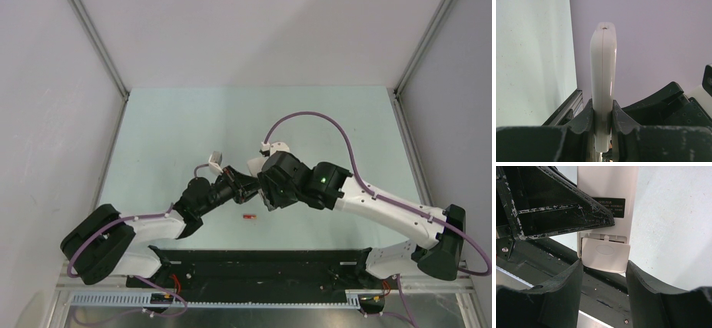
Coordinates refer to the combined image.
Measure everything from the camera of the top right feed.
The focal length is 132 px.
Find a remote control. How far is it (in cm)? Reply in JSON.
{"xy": [603, 67], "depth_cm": 9.2}
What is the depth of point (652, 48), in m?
0.66
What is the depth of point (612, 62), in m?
0.09
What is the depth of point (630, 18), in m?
0.65
